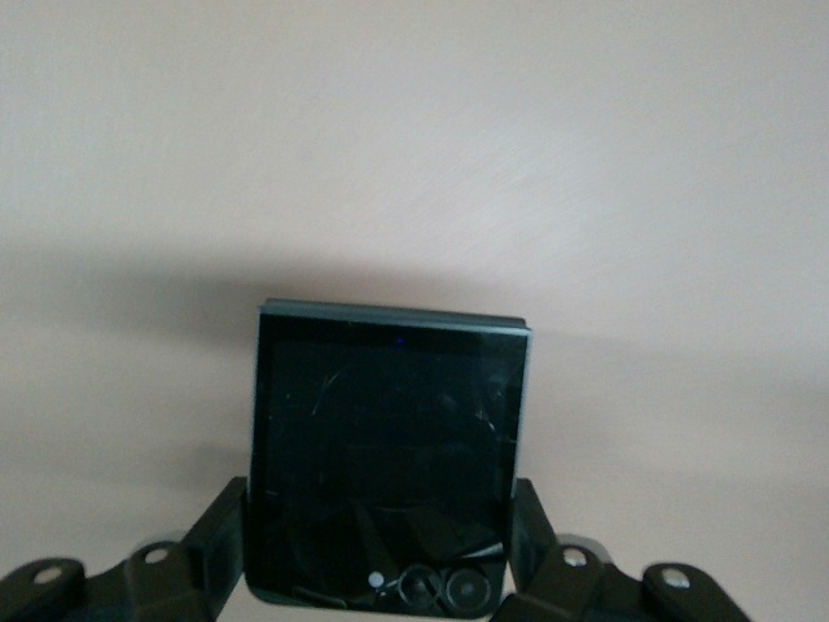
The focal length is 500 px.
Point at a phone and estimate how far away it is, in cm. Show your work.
Pixel: (386, 408)
Opposite edges: (253, 450), (514, 470)
Size in pixels = sqrt((514 - 253)^2 + (470 - 450)^2) = 262 px
Physical size: about 7.0 cm
Depth = focal length * physical size / size in pixels = 500 * 7.0 / 262 = 13.4 cm
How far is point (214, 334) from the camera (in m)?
0.196
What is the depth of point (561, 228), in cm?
19.5
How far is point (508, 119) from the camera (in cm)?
18.9
